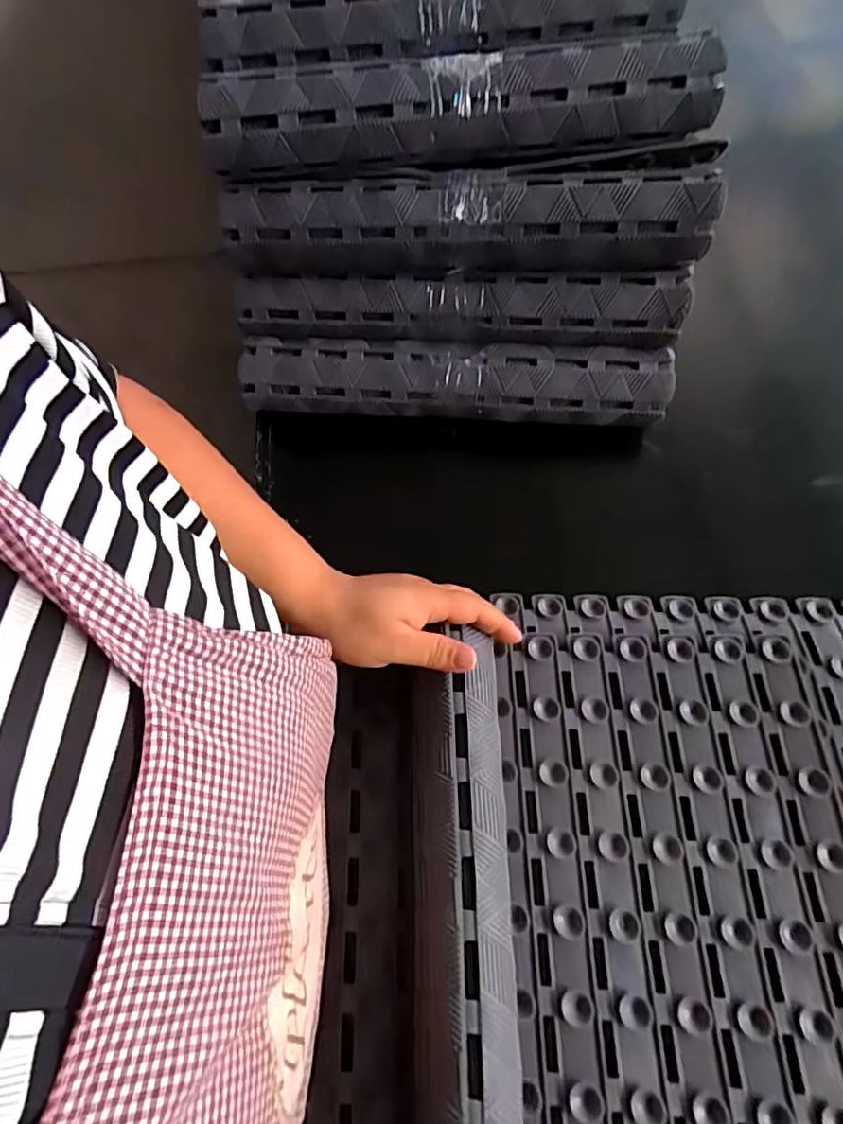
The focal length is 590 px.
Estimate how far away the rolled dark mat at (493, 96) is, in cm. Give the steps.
Opposite edges: (203, 130), (723, 83)
True size ≈ 41.0 cm
Size in pixels = √((723 − 203)² + (130 − 83)²) = 522 px
Depth = focal length × true size ÷ size in pixels = 590 × 41.0 ÷ 522 = 46.3 cm
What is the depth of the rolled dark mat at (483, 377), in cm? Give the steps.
Opposite edges: (237, 375), (673, 391)
True size ≈ 41.7 cm
Size in pixels = √((673 − 237)² + (391 − 375)²) = 436 px
Depth = focal length × true size ÷ size in pixels = 590 × 41.7 ÷ 436 = 56.4 cm
